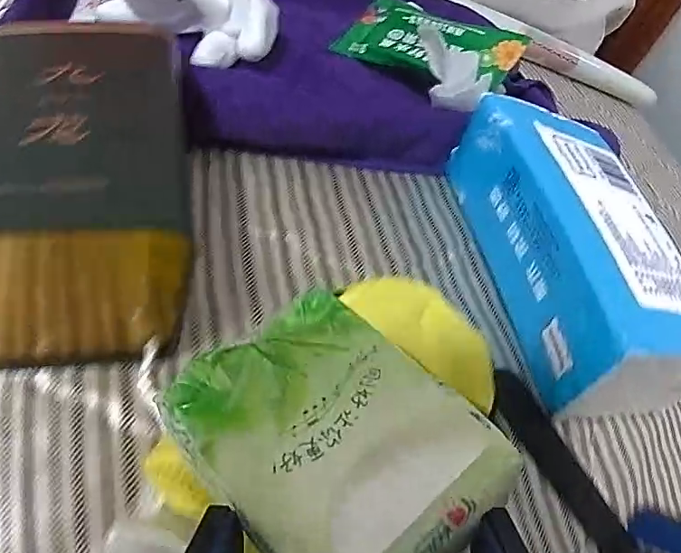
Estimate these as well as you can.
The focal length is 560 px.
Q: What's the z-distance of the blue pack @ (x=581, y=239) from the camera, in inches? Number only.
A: 8.2
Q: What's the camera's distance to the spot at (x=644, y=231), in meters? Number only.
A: 0.233
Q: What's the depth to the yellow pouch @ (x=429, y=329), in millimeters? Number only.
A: 183
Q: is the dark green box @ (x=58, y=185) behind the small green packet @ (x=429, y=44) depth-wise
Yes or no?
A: No.
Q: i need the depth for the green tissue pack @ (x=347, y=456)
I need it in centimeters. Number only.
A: 10.2
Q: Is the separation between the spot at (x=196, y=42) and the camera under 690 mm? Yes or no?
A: Yes.
